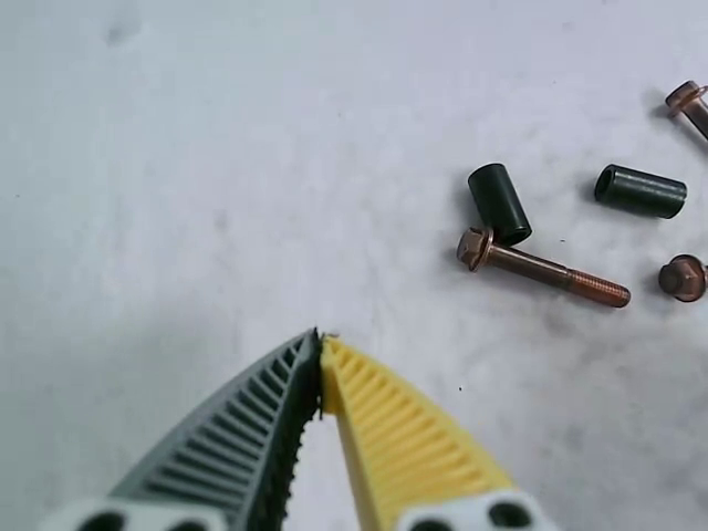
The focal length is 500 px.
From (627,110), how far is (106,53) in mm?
266

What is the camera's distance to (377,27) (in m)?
0.271

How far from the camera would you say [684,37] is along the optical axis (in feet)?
0.932

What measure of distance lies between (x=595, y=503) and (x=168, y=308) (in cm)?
17.6

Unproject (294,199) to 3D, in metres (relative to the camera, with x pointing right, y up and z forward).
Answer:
(-0.028, 0.030, 0.223)

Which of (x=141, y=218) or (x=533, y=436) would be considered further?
(x=141, y=218)

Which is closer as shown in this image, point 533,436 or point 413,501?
point 413,501

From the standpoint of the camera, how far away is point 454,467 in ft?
0.294

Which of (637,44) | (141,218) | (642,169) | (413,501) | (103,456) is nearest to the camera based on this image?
(413,501)

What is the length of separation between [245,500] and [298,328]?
0.397ft

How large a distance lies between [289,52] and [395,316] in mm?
152

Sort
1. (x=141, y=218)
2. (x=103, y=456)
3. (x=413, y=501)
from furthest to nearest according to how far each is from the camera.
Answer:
(x=141, y=218), (x=103, y=456), (x=413, y=501)

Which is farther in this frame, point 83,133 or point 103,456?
point 83,133

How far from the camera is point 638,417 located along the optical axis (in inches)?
7.65

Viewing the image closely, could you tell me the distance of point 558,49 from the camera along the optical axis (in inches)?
10.75

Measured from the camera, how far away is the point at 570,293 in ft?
0.700

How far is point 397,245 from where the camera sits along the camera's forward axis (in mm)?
217

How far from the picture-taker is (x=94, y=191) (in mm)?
218

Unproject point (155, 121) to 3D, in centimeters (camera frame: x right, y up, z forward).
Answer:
(-9.5, 6.8, 23.6)

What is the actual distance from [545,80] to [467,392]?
171 mm

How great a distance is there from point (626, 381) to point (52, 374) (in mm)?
220

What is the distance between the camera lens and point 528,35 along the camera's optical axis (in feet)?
0.905

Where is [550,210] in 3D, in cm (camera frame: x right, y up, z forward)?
(8.9, 2.5, 23.0)
